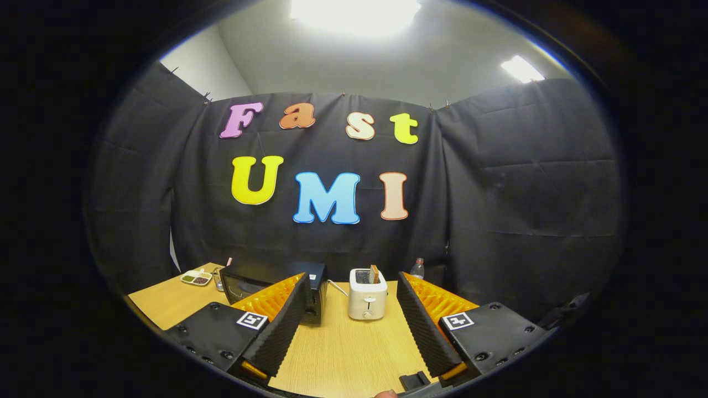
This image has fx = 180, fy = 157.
The straight-line distance between the black toaster oven at x=260, y=284 and the white pop-up toaster at x=368, y=293 is 31.7 centimeters.
The white pop-up toaster at x=368, y=293 and the spot at pixel x=484, y=149 differ in depth, and the closer of them is the white pop-up toaster at x=368, y=293.
Seen from the camera, the black toaster oven at x=260, y=284 lies at a depth of 37.3 centimeters.
Of the spot at pixel x=501, y=242 and the spot at pixel x=401, y=157, the lower depth value goes to the spot at pixel x=501, y=242.
The distance between the camera and the spot at pixel x=295, y=235 comes out to 89.9 centimeters.
The spot at pixel x=376, y=166 has a depth from the camera of 103.0 centimeters.
